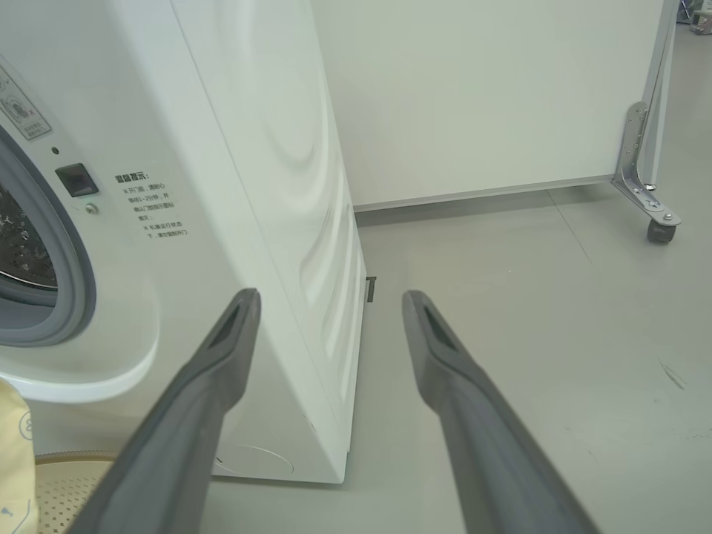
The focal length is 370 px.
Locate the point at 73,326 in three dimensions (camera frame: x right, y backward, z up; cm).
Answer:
(-25.6, -30.1, -5.4)

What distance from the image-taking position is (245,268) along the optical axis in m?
0.239

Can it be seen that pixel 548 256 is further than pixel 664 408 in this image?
Yes

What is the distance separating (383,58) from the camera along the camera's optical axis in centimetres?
65.3

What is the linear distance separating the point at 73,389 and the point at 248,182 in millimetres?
319

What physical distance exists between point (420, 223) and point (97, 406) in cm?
73.8

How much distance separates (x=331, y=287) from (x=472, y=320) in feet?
0.982

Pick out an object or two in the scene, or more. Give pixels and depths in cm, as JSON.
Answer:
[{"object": "small dark caster wheel", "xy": [658, 231], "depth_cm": 71.4}, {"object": "plain white partition panel", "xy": [473, 90], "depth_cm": 69.0}]

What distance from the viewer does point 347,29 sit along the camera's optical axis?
62.3 cm

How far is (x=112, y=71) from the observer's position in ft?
0.509

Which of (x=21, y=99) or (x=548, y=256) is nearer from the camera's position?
(x=21, y=99)

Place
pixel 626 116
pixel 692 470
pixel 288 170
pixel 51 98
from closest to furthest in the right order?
pixel 51 98, pixel 288 170, pixel 692 470, pixel 626 116

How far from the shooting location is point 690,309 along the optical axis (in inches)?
23.68

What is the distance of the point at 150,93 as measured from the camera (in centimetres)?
16.3

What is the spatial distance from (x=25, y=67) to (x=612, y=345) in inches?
28.04

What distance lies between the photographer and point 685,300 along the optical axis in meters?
0.616

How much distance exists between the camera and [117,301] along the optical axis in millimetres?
277

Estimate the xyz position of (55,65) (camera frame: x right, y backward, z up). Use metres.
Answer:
(-0.141, -0.152, 0.095)
